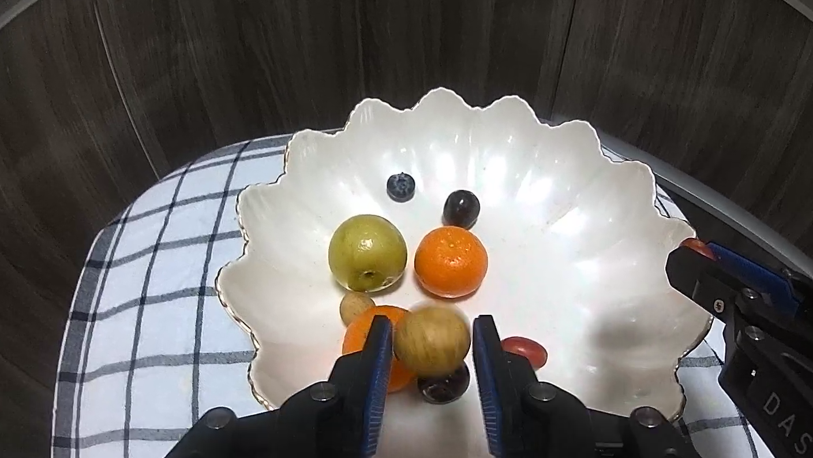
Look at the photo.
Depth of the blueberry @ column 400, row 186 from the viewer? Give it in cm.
~27.4 cm

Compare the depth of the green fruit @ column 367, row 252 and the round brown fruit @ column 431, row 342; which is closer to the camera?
The round brown fruit

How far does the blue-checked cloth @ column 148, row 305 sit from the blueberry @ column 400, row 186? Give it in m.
~0.226 m

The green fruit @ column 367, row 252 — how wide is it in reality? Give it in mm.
~47 mm

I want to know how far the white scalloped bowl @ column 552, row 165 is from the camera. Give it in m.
~0.275 m

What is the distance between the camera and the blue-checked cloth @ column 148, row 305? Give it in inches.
~8.2 in

